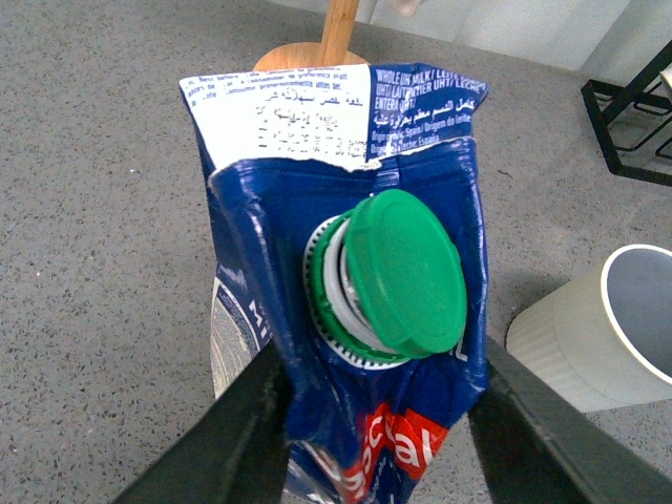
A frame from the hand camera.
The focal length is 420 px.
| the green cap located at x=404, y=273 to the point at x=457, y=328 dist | 1.4 cm |
